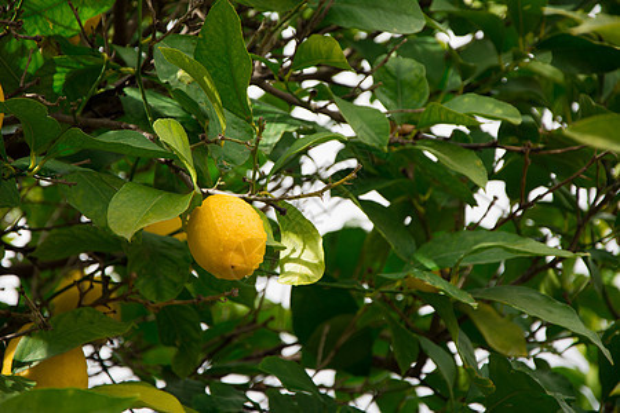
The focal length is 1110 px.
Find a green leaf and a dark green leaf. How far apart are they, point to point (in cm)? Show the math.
Green leaf: at (482, 248), depth ≈ 92.5 cm
Dark green leaf: at (542, 309), depth ≈ 92.7 cm
Gap across the image ≈ 7.1 cm
Depth gap = 92.7 − 92.5 = 0.2 cm
Total distance = √(gap across the image² + depth gap²) = √(7.1² + 0.2²) = 7.1 cm
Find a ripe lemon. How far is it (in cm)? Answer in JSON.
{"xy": [226, 237], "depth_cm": 77.4}
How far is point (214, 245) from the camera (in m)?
0.78
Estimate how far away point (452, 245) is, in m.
0.99
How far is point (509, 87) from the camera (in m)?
1.16
